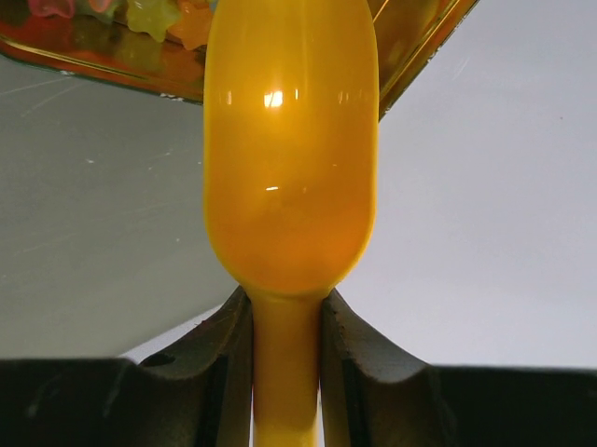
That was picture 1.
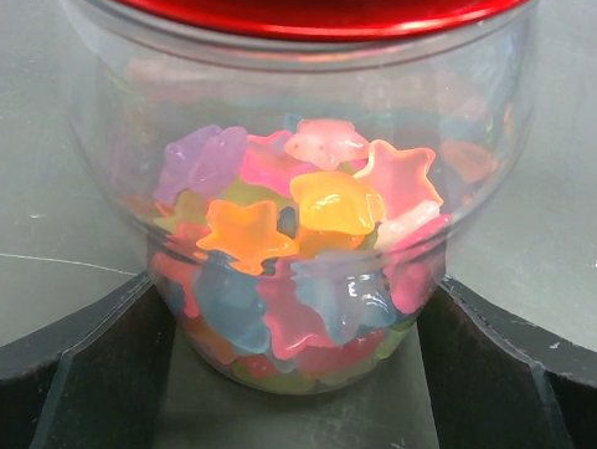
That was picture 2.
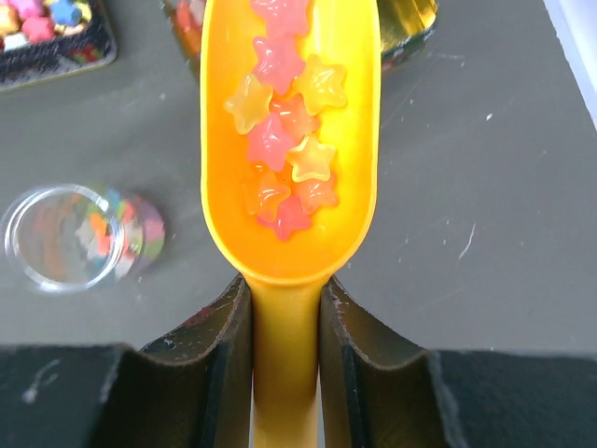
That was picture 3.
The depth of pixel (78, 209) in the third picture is 22 cm.
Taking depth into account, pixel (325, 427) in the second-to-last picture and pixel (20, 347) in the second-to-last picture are 8 cm apart.
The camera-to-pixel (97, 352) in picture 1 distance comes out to 57 cm.
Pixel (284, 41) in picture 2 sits 21 cm from the camera.
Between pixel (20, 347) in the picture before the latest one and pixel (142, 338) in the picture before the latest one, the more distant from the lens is pixel (142, 338) in the picture before the latest one.
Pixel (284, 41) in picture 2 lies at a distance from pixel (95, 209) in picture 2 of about 11 cm.
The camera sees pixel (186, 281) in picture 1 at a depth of 57 cm.
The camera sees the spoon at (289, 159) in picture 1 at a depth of 10 cm.
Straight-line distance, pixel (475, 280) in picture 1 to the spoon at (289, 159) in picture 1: 45 cm.
